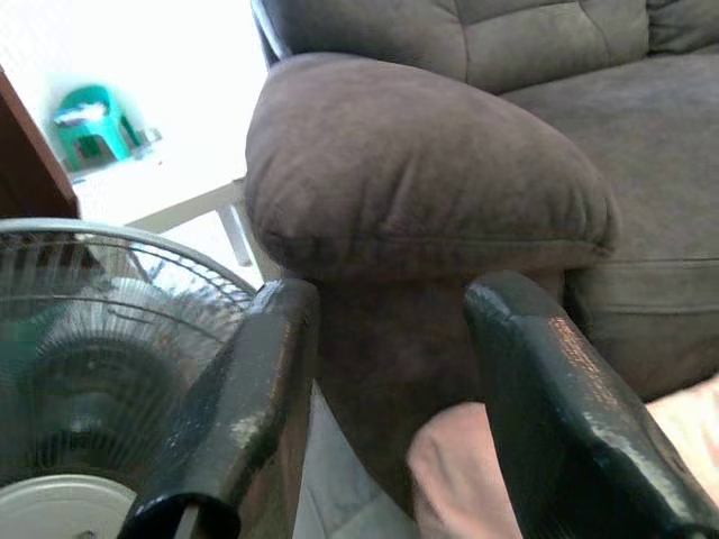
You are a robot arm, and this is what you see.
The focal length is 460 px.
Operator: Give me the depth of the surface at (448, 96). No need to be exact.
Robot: 31 centimetres from the camera.
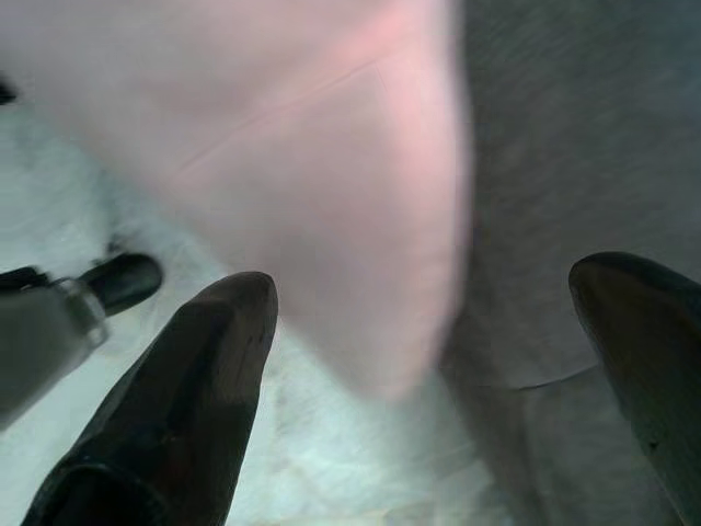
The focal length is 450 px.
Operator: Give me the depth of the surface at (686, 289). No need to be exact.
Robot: 7 centimetres from the camera.
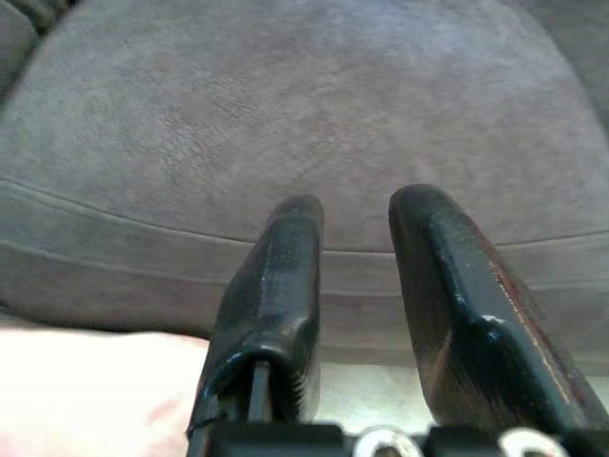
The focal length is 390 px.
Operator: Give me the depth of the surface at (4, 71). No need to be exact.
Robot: 25 centimetres from the camera.
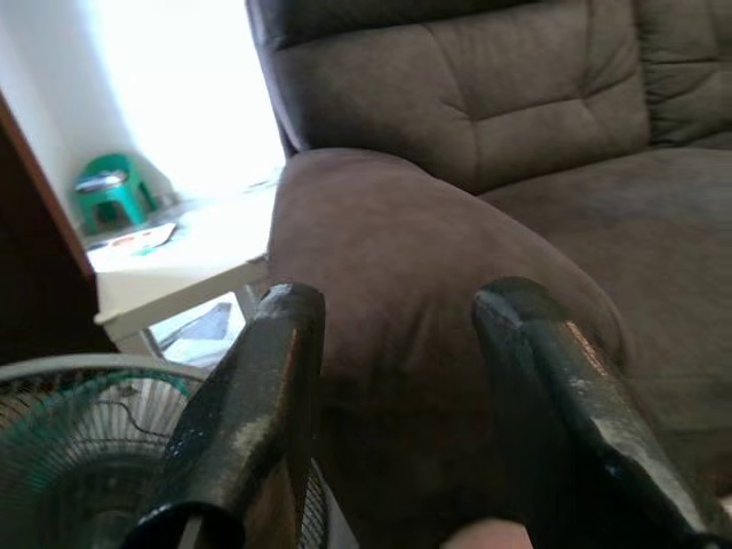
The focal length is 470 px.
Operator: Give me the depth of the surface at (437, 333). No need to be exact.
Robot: 29 centimetres from the camera.
